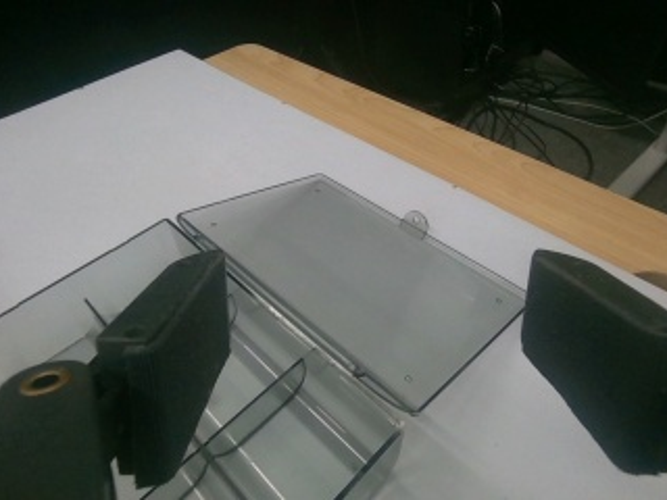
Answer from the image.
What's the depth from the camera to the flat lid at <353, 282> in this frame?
Roughly 28.4 cm from the viewpoint.
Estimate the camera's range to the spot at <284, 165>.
Roughly 37.3 cm.
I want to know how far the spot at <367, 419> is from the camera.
20.6 cm from the camera.
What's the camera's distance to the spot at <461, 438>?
It's about 21.6 cm away.
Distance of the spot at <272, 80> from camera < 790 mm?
Yes
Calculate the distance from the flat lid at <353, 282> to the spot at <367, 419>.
9.7 cm or so.
